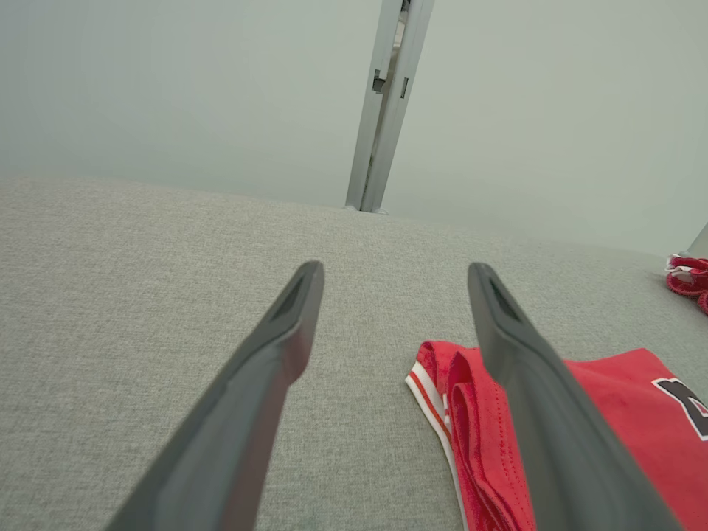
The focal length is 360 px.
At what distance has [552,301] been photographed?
13.32 inches

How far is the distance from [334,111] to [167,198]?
35.9cm

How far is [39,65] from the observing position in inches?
21.43

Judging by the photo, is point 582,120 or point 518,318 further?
point 582,120

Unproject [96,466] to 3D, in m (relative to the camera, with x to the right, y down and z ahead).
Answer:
(-0.117, 0.092, 0.171)

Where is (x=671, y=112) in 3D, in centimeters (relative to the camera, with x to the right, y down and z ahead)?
(70.0, -33.8, 70.3)

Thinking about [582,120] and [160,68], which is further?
[582,120]

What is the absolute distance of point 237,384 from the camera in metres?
0.070

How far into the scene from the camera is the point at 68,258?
10.78 inches

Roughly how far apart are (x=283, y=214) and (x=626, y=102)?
76.0cm

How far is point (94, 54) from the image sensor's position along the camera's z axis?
545 mm

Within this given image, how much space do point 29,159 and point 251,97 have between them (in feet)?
1.279

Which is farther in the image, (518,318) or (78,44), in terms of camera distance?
(78,44)

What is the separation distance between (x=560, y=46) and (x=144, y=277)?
0.753 metres

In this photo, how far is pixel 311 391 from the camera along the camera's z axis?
0.713ft

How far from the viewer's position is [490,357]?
0.267ft

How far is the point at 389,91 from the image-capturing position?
0.633 m

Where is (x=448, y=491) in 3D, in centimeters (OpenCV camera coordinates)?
(5.0, 11.8, 18.5)

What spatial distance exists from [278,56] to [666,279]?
26.33 inches

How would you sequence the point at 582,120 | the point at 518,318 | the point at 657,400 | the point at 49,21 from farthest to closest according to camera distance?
1. the point at 582,120
2. the point at 49,21
3. the point at 657,400
4. the point at 518,318

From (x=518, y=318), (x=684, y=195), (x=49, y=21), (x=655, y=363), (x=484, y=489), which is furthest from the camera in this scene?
(x=684, y=195)

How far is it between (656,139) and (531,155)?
1.036 ft

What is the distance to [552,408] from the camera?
2.37 inches
